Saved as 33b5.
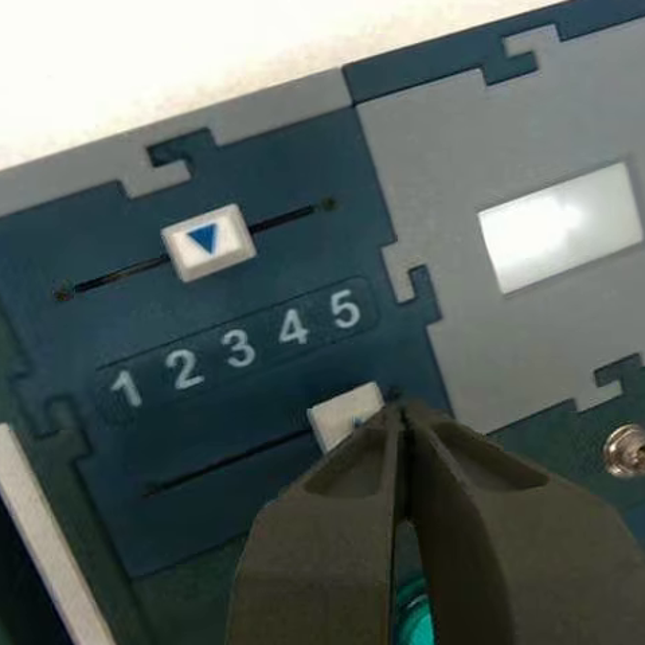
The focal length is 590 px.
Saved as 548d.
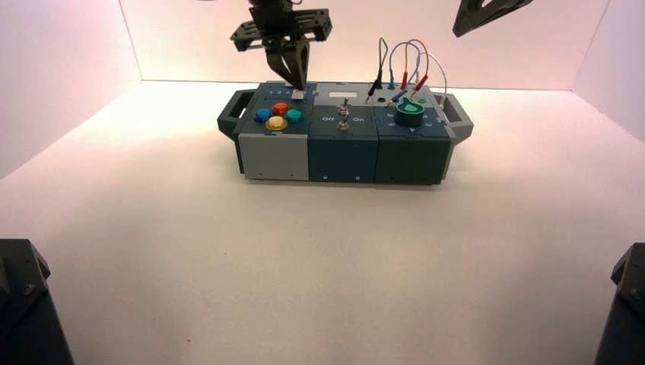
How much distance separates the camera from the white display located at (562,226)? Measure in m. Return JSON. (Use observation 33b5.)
{"estimate_m": 0.168}
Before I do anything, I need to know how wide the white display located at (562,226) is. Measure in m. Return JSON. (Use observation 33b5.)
{"estimate_m": 0.024}
